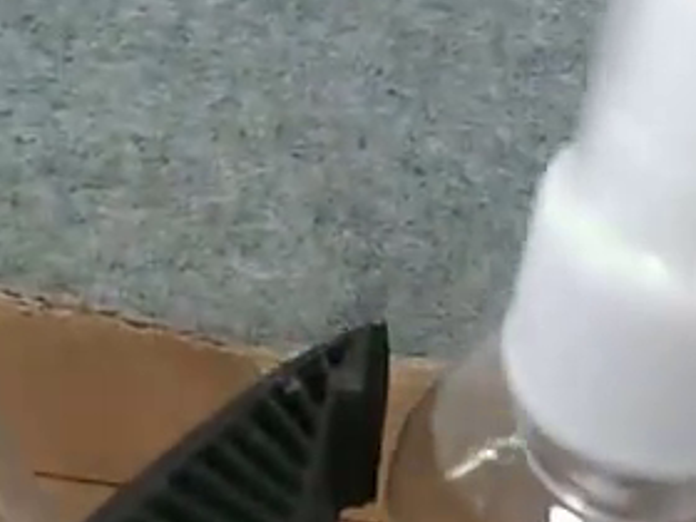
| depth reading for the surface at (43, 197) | 269mm. |
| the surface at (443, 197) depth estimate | 261mm. |
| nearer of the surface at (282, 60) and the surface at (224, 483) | The surface at (224, 483). |
